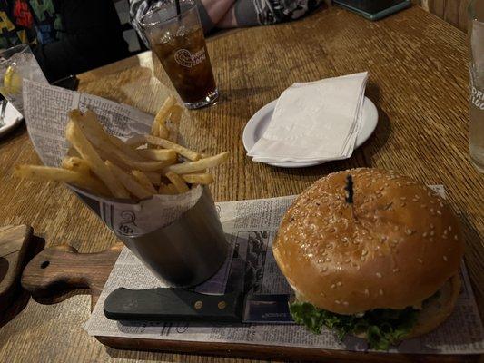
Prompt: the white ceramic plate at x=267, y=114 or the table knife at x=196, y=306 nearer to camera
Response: The table knife

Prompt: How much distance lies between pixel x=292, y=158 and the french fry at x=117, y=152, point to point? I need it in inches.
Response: 7in

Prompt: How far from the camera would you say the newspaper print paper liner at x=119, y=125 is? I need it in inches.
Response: 20in

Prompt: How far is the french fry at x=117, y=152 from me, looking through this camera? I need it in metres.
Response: 0.45m

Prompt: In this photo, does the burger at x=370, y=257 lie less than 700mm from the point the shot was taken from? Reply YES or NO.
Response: YES

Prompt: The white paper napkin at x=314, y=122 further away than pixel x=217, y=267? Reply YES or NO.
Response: YES

